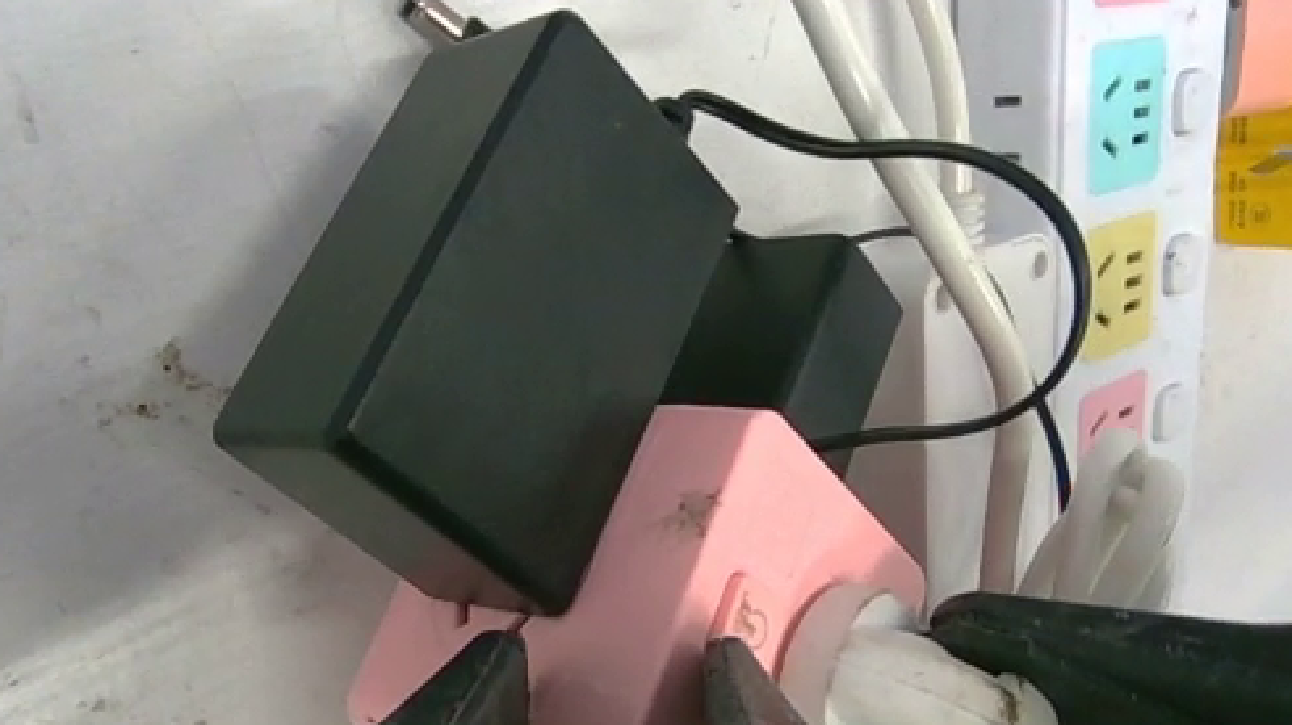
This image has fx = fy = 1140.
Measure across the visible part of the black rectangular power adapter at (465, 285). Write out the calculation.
True size ≈ 5.0 cm
Edges: (336, 212), (661, 395)
Size in pixels = √((661 - 336)² + (395 - 212)²) = 373 px
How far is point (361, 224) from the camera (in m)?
0.149
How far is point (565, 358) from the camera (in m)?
0.151
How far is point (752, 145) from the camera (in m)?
0.239
